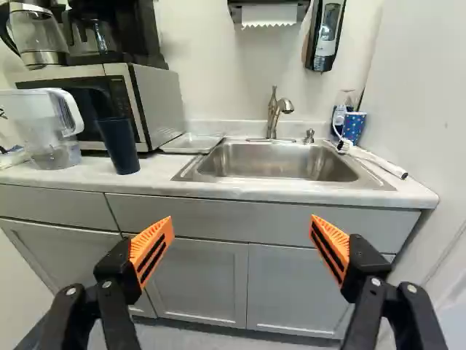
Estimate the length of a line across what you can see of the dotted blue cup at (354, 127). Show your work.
Real size: about 7.8 cm
Opposite edges: (344, 125), (362, 129)
Size in pixels = sqrt((362 - 344)^2 + (129 - 125)^2) = 18 px
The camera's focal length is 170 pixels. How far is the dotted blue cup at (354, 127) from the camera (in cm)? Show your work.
Depth = focal length * real size / size in pixels = 170 * 7.8 / 18 = 73.7 cm
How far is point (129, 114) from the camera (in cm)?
59.7
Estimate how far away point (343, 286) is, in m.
0.121
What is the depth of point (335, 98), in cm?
87.5
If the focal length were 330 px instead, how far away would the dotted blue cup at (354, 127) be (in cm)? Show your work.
Depth = focal length * real size / size in pixels = 330 * 7.8 / 18 = 143.0 cm
